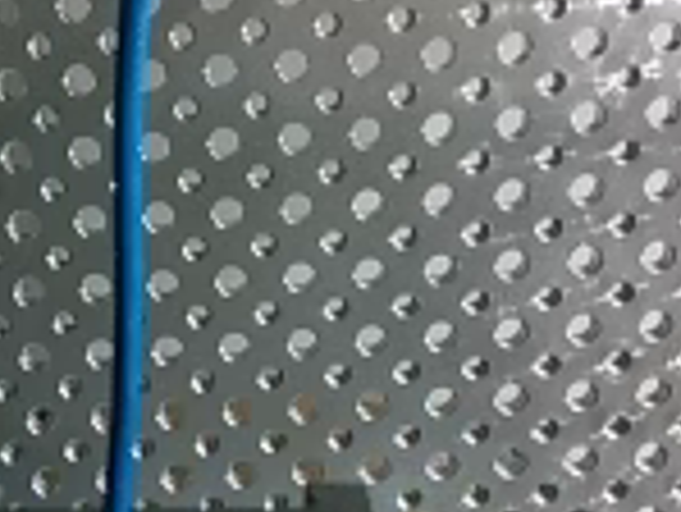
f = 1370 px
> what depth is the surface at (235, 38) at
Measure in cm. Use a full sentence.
The surface at (235, 38) has a depth from the camera of 39.0 cm.
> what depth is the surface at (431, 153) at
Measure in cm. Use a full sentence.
The surface at (431, 153) has a depth from the camera of 40.0 cm.
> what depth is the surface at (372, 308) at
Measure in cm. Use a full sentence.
The surface at (372, 308) has a depth from the camera of 40.7 cm.
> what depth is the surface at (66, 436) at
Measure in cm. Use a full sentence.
The surface at (66, 436) has a depth from the camera of 40.8 cm.
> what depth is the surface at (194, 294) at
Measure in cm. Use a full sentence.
The surface at (194, 294) has a depth from the camera of 40.2 cm.
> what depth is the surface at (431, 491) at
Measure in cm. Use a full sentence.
The surface at (431, 491) has a depth from the camera of 42.0 cm.
